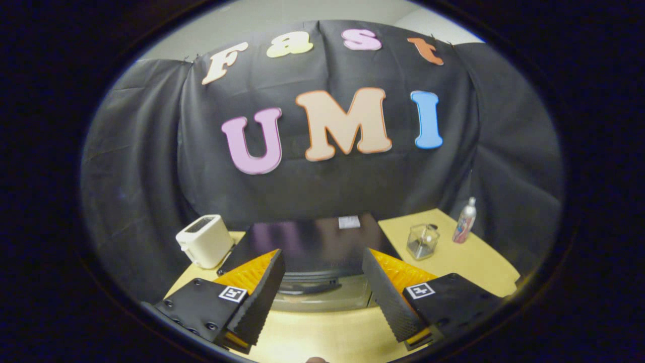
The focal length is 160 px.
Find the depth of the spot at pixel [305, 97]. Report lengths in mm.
Around 571 millimeters.
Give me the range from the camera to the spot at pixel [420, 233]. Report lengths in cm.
46 centimeters from the camera.
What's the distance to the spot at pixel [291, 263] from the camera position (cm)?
Around 26 centimeters.
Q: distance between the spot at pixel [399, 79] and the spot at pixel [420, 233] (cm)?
That's roughly 73 centimeters.
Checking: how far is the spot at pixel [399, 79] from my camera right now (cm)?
53 centimeters.
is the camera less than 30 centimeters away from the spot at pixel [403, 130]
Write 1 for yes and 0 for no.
0
